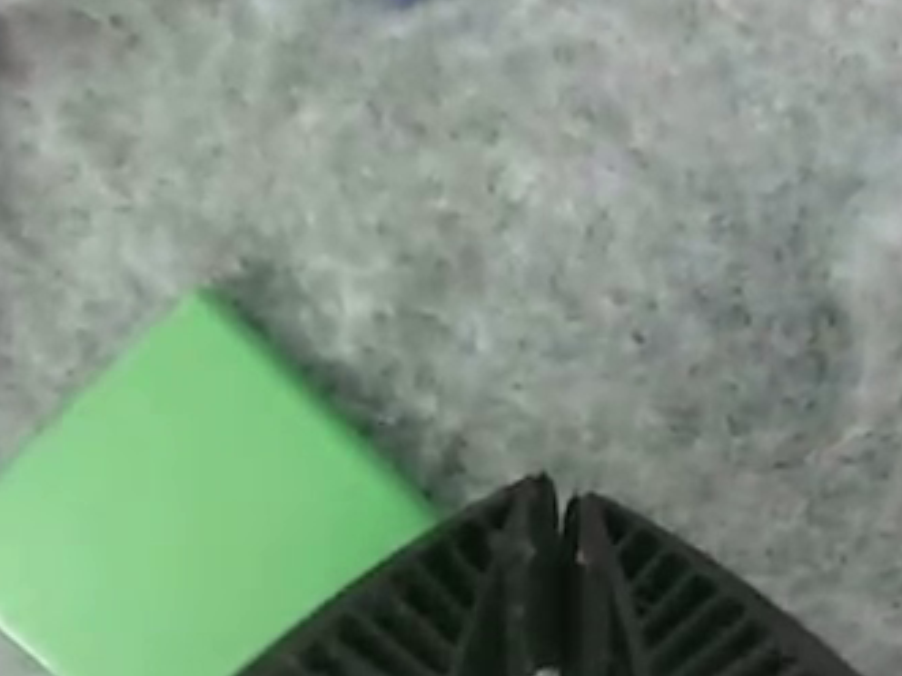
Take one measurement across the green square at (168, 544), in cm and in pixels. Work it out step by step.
Physical size ~ 3.4 cm
Edge pixels: (46, 667), (314, 399)
Size in the image = sqrt((314 - 46)**2 + (667 - 399)**2) = 379 px
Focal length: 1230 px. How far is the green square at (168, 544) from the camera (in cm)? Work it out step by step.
Depth = focal length * physical size / size in the image = 1230 * 3.4 / 379 = 11.0 cm
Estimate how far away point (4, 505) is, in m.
0.112
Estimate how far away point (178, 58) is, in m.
0.123
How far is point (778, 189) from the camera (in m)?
0.131
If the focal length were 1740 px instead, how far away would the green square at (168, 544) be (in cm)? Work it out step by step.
Depth = focal length * physical size / size in the image = 1740 * 3.4 / 379 = 15.6 cm
